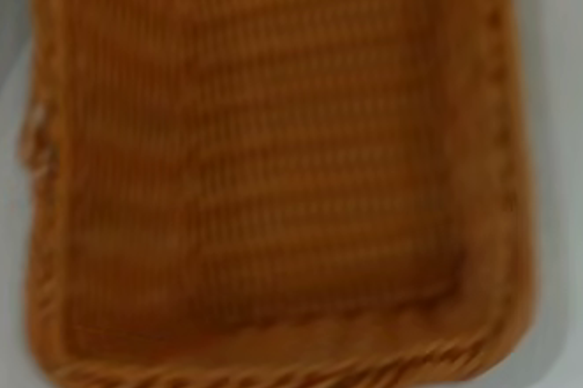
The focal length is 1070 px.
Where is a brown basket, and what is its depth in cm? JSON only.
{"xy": [275, 131], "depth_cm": 50.0}
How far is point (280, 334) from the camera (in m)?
0.464
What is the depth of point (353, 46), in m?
0.504
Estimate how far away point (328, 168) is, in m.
0.491
